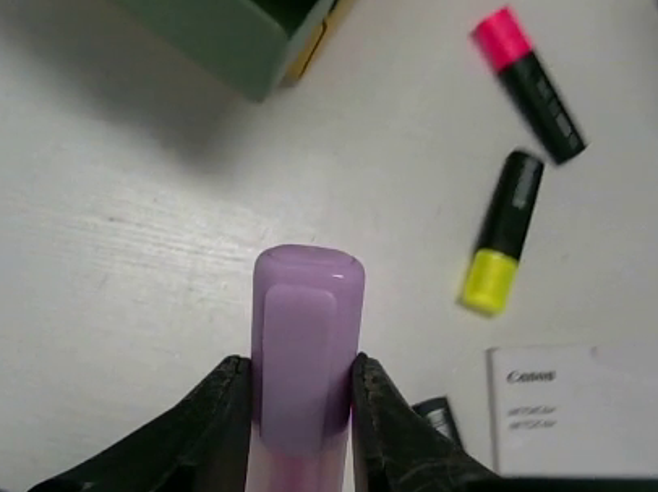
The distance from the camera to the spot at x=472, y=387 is three hundred seventy-nine millimetres.
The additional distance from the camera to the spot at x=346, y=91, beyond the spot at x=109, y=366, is sixty-five millimetres.
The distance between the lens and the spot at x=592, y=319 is four hundred eight millimetres.
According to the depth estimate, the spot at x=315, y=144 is three hundred eighty-three millimetres from the camera.
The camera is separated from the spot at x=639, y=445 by three hundred eighty-one millimetres.
